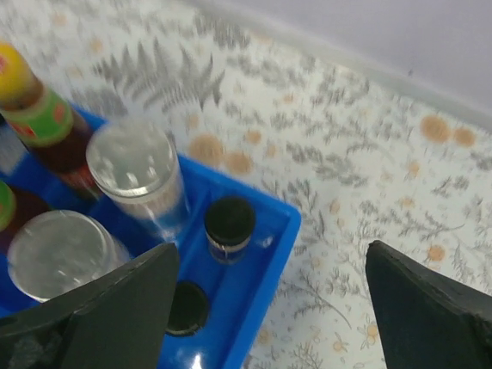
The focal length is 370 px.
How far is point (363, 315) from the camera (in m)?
0.398
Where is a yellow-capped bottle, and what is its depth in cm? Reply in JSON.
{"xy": [3, 77], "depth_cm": 21.6}
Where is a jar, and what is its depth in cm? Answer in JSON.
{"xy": [134, 164], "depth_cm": 25.0}
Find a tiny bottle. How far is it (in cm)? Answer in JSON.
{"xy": [230, 225], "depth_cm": 29.4}
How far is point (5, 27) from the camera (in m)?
0.442
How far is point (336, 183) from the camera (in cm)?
43.9
